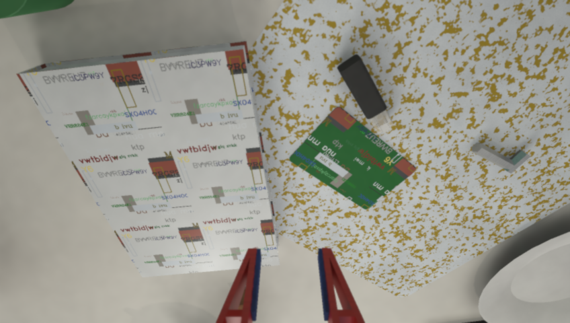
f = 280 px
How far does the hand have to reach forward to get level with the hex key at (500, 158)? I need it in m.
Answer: 0.095 m
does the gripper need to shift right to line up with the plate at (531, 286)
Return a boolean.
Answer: true
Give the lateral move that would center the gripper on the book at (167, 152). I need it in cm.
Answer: left 7.7 cm
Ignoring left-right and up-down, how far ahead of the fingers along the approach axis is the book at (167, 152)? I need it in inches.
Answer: 2.9 in
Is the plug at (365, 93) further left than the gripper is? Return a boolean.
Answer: false
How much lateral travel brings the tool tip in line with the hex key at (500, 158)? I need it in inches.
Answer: right 6.1 in
